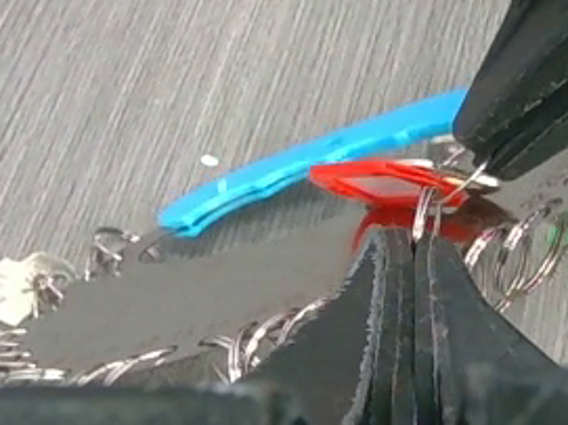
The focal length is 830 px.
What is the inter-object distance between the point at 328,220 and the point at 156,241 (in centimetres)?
5.6

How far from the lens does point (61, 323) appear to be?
0.269m

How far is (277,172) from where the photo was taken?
27.0 centimetres

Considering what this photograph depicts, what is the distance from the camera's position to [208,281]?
0.270 metres

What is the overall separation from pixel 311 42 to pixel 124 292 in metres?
0.111

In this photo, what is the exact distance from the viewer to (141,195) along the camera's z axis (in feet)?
0.944

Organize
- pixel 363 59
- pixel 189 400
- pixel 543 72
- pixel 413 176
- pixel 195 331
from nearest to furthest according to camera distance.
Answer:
pixel 189 400, pixel 543 72, pixel 413 176, pixel 195 331, pixel 363 59

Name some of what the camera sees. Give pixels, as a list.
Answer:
- keyring [388,183]

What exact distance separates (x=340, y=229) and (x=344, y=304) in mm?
169

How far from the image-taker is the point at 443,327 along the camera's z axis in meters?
0.096

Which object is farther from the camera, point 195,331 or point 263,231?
point 263,231

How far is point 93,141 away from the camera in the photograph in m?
0.297

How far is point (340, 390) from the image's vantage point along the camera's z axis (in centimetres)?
7.9

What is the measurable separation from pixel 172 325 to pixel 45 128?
0.293 ft

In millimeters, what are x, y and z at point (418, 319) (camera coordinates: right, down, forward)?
(16, 13, 100)

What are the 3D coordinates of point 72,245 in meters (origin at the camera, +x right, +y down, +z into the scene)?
(-0.067, 0.010, 0.283)

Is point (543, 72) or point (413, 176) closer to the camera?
point (543, 72)

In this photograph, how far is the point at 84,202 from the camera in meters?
0.289
